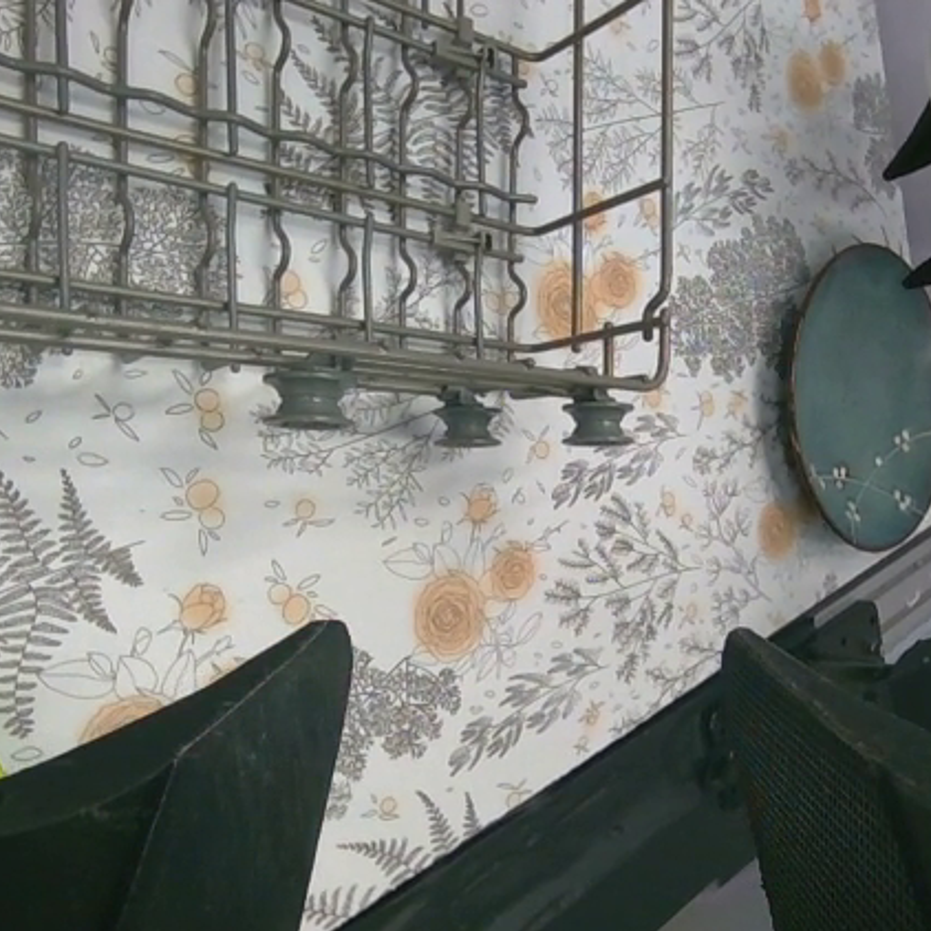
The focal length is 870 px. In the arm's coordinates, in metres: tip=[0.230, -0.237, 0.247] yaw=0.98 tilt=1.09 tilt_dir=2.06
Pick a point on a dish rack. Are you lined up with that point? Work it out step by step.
Dish rack: pixel (296, 133)
Going straight down, the gripper lands at: (127, 596)
Gap right in the picture: about 0.057 m
Gap up in the picture: about 0.188 m
Picture right, in the arm's axes = (cos(yaw), sin(yaw)) = (cos(0.98), sin(0.98)) = (0.557, 0.830)
Picture up, in the arm's axes = (-sin(yaw), cos(yaw)) = (-0.830, 0.557)
Move = gap right * picture right + gap up * picture up = 0.057 * (0.557, 0.830) + 0.188 * (-0.830, 0.557) = (-0.124, 0.152) m
New position = tip + move = (0.230, -0.237) + (-0.124, 0.152) = (0.106, -0.085) m
Distance to move = sqrt((-0.124)^2 + 0.152^2) = 0.196 m
Lined up (within 0.02 m)? 0.196 >= 0.02, so no
